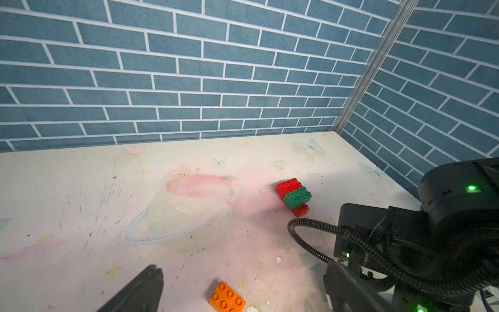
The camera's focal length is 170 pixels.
vertical offset of the orange brick located at [226, 300] from the tool axis in the gripper's frame? No need to be exact. Write numbers in words. Down by eight inches.
I need the distance between the fingertips and the red studded plastic brick located at [291, 184]. No need to be exact. Write numbers in words. Fourteen inches.
From the wrist camera view, is the orange brick located at [226, 300] on the gripper's left side? Yes.
Camera-to-orange brick located at [226, 300] range? No need to be exact. Write numbers in words. Ten inches.
